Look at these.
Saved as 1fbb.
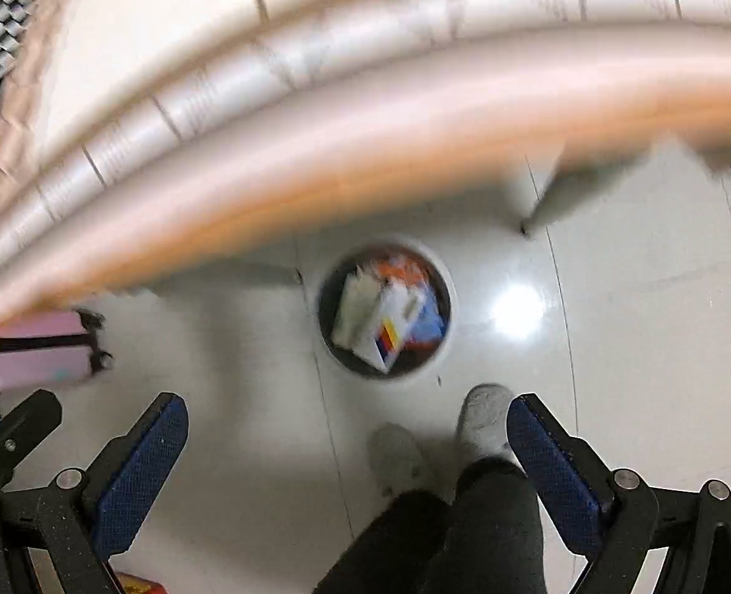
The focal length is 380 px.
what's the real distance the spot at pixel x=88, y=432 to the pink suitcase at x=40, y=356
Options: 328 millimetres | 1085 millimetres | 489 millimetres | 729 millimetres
489 millimetres
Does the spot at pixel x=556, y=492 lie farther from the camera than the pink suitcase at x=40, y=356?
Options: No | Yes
No
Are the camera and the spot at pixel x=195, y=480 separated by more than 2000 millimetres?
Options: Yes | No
No
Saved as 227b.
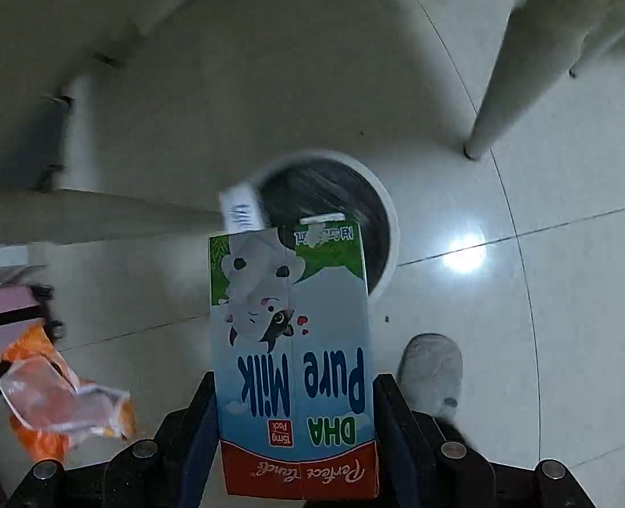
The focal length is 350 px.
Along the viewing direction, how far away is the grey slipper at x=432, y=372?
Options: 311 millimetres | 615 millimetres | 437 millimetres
615 millimetres
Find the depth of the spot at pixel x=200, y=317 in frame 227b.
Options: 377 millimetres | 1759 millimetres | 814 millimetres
814 millimetres
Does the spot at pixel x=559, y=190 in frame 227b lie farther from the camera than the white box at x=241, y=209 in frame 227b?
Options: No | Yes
Yes
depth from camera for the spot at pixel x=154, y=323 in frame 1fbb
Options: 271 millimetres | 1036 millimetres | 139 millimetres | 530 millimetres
1036 millimetres
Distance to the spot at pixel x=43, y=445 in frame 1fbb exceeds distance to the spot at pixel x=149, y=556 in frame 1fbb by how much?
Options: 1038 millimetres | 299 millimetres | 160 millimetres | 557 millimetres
160 millimetres
